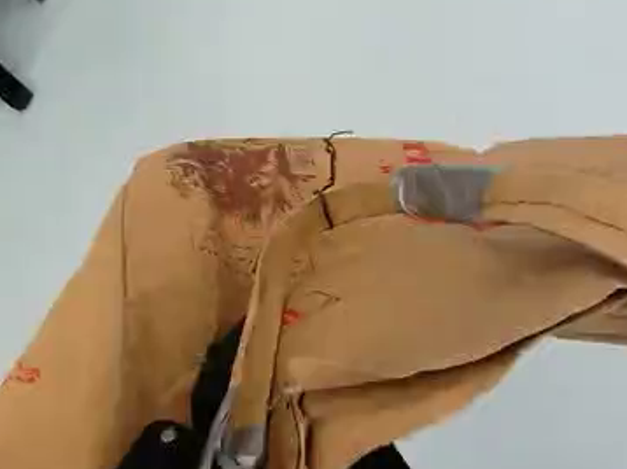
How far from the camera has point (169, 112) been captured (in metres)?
0.94

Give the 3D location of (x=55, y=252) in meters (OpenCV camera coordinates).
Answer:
(-0.614, 0.042, 0.929)

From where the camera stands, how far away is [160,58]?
3.191 feet

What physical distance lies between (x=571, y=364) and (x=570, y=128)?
0.39 metres

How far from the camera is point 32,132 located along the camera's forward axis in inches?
39.84

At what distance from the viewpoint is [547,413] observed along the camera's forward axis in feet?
2.29

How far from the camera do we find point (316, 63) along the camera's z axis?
0.89 meters

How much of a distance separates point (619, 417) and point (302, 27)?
90.5 cm

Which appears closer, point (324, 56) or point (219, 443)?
point (219, 443)

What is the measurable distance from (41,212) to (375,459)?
42.99 inches

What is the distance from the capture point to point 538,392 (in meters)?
0.70

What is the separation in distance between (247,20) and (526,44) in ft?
1.83

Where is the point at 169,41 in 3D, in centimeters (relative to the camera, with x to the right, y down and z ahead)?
(-34.3, -45.7, 97.9)

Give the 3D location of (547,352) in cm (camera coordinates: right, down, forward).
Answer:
(37.1, 19.1, 71.0)

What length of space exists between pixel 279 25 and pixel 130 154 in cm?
43.7

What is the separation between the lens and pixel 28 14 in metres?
1.09

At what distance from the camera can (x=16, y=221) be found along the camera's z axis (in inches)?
38.20

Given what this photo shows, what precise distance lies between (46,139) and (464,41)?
0.97 m

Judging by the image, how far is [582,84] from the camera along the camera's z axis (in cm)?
77.9
